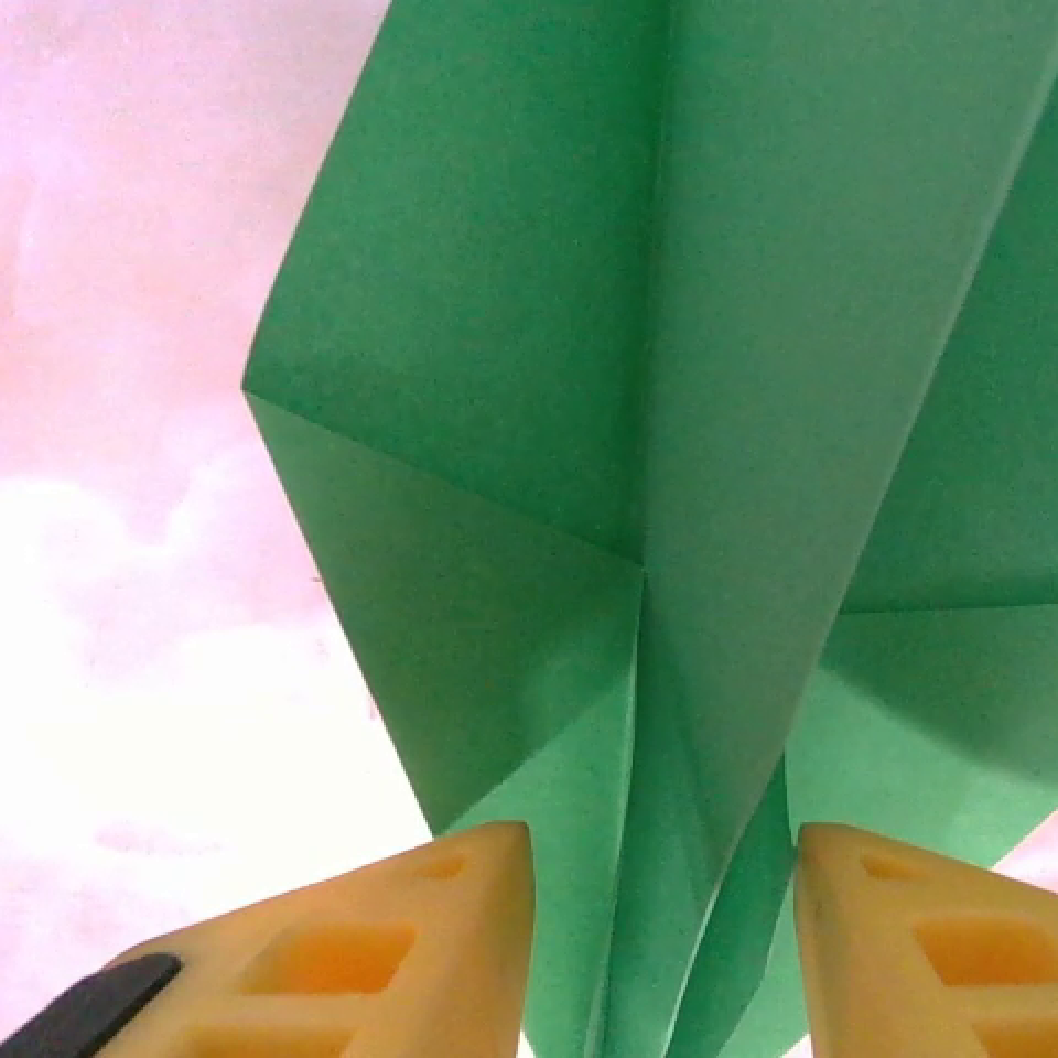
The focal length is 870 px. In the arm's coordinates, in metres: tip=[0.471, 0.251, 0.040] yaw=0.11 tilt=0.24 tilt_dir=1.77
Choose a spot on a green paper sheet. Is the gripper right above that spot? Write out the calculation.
Green paper sheet: pixel (653, 605)
Going straight down, the gripper lands at: (667, 866)
Gap right in the picture ≈ -0.002 m
Gap up in the picture ≈ 0.029 m
Picture right, in the arm's axes = (cos(yaw), sin(yaw)) = (cos(0.11), sin(0.11)) = (0.994, 0.110)
Picture up, in the arm's axes = (-sin(yaw), cos(yaw)) = (-0.110, 0.994)
Move = gap right × picture right + gap up × picture up = -0.002 × (0.994, 0.110) + 0.029 × (-0.110, 0.994) = (-0.005, 0.029) m
New position = tip + move = (0.471, 0.251) + (-0.005, 0.029) = (0.466, 0.280) m
Length of the move = √((-0.005)² + 0.029²) = 0.029 m
Lined up (within 0.02 m)? 0.029 ≥ 0.02, so no
